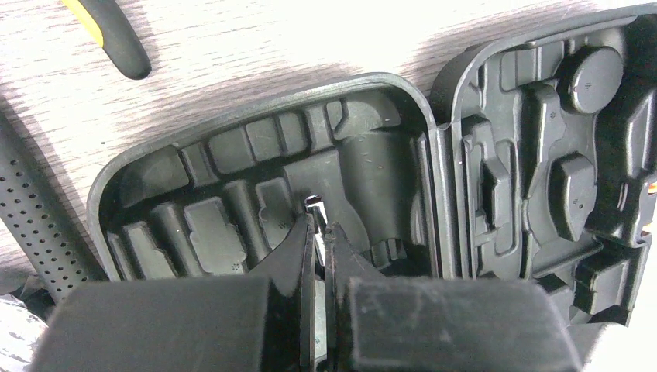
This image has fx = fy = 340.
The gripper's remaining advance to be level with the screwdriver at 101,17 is 0.04 m.
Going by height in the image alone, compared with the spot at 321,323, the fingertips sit higher.
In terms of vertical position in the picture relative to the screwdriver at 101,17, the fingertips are further down.
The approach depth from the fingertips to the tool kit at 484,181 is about 0.03 m.
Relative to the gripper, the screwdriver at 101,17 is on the left.
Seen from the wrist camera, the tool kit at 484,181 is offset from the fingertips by 0.08 m to the right.
